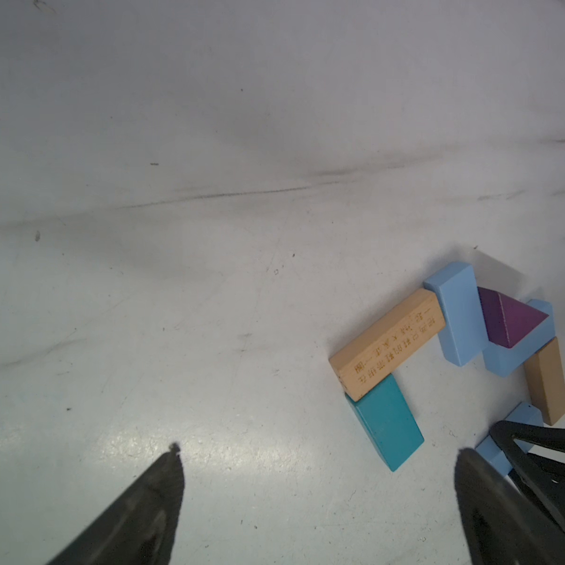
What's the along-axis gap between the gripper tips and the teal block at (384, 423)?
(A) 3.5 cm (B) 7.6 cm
B
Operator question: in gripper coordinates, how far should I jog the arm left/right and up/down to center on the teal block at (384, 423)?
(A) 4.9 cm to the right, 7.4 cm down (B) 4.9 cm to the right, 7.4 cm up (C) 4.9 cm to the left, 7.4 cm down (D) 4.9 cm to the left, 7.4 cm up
A
